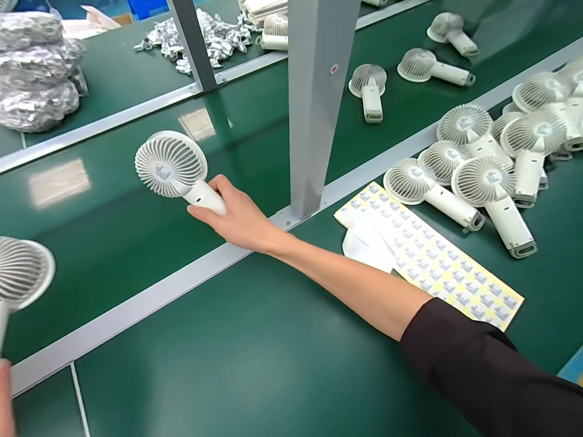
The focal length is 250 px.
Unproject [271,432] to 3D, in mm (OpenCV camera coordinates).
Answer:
(-35, 366, 420)

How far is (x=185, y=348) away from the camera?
1.416ft

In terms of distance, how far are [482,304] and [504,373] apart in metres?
0.196

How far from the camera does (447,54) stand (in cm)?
71.3

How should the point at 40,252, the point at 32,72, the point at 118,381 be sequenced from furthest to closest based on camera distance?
the point at 32,72 → the point at 118,381 → the point at 40,252

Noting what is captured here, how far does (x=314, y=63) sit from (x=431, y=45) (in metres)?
0.767

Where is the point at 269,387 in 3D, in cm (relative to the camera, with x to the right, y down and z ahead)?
(-4.0, 31.2, 45.3)

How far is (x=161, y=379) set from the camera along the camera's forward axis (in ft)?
1.296

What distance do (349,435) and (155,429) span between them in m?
0.305

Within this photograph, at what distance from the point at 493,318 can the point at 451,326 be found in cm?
16.1

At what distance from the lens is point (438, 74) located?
0.647 metres

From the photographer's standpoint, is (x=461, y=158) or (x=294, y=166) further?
(x=461, y=158)

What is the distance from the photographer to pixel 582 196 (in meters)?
0.703

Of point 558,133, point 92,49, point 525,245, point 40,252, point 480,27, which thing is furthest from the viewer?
point 480,27

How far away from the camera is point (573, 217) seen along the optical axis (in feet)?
2.638

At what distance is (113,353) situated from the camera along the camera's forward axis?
0.368 m

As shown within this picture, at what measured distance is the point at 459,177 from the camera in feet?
1.456

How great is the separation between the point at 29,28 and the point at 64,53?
61mm

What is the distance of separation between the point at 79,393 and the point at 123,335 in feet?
0.275

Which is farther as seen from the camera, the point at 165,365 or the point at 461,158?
the point at 461,158

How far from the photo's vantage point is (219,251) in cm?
41.8

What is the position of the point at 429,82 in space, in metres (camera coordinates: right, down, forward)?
(0.413, -0.407, 0.734)

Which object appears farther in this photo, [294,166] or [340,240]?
[340,240]
